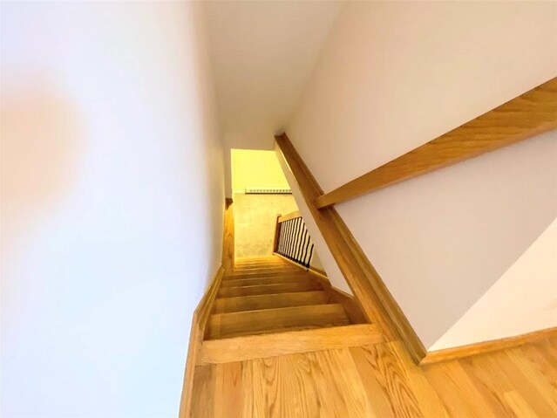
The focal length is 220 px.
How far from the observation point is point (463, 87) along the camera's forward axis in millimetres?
726

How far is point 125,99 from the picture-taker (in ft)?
1.27

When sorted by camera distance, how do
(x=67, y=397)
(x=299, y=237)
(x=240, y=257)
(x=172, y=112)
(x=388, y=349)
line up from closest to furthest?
(x=67, y=397)
(x=172, y=112)
(x=388, y=349)
(x=299, y=237)
(x=240, y=257)

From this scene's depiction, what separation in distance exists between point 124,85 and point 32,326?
0.37 metres

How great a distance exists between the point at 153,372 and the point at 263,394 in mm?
451

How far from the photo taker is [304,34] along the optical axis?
160 cm

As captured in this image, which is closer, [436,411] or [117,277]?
[117,277]

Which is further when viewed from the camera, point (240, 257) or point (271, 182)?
point (271, 182)

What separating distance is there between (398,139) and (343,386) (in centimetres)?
104

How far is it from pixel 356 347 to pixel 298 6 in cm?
196

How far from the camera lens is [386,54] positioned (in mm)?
1073

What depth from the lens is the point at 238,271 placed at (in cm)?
288

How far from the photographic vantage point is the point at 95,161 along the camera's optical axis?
12.0 inches

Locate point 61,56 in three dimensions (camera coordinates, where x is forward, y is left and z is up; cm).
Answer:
(25, 25, 17)

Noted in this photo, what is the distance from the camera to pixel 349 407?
0.75 meters

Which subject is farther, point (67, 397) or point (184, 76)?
point (184, 76)

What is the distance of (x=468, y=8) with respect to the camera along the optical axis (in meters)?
0.70

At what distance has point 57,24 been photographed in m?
0.24

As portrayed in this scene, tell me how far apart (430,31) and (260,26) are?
1135 millimetres

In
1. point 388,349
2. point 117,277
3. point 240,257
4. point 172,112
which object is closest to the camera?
point 117,277

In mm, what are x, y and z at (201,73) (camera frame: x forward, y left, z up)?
(1187, 417, 737)

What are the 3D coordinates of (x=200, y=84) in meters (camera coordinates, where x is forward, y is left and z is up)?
(1.13, 0.40, 0.65)

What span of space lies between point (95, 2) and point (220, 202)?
2.21m
